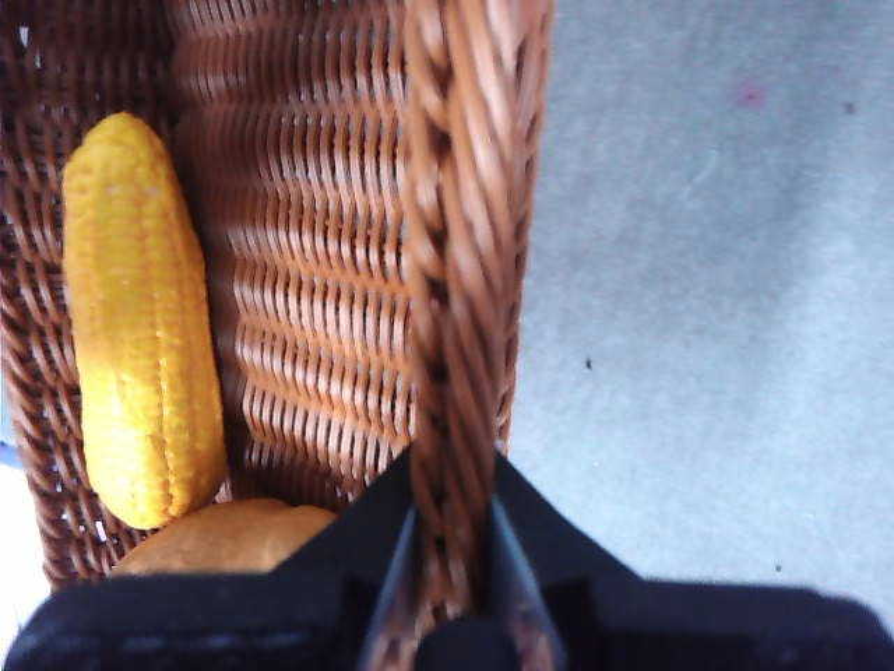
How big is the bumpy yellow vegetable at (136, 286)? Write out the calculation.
True span ≈ 12.4 cm
Edges: (117, 115), (163, 523)
Span in pixels = √((163 - 117)² + (523 - 115)²) = 411 px
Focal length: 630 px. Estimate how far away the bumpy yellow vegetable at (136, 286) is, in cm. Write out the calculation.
Distance from the camera = focal length · true span / span in pixels = 630 · 12.4 / 411 = 19.0 cm
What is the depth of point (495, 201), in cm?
8.9
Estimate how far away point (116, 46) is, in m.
0.21
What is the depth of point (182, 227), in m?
0.20
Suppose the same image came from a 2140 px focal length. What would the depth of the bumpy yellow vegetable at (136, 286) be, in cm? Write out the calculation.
Distance from the camera = focal length · true span / span in pixels = 2140 · 12.4 / 411 = 64.6 cm
